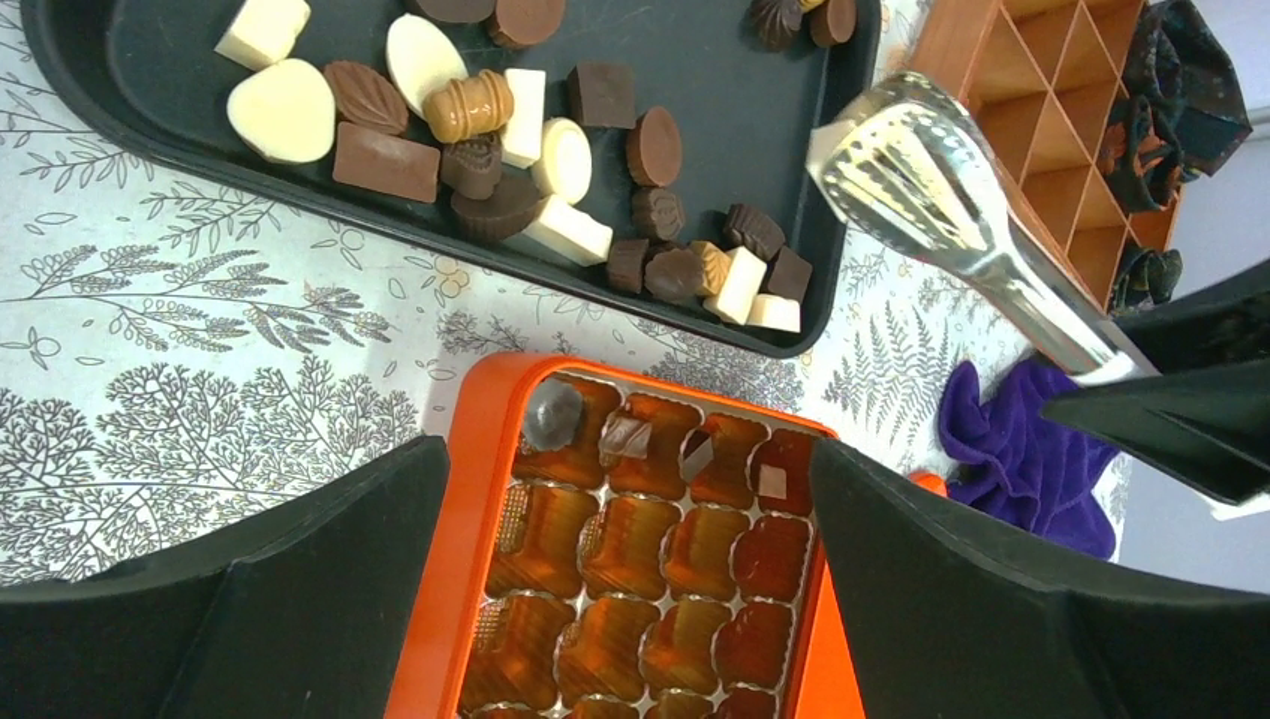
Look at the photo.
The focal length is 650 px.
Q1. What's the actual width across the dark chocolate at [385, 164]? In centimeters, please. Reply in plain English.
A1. Width-wise, the dark chocolate at [385, 164] comes in at 2.0 cm.

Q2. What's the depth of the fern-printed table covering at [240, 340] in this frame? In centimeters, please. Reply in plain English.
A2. The camera is separated from the fern-printed table covering at [240, 340] by 22.4 cm.

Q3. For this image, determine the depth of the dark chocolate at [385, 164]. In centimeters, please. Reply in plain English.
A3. From where the picture was taken, the dark chocolate at [385, 164] is about 23.2 cm away.

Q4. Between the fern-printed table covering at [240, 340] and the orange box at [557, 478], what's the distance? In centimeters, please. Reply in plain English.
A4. The direct distance between the fern-printed table covering at [240, 340] and the orange box at [557, 478] works out to 12.8 cm.

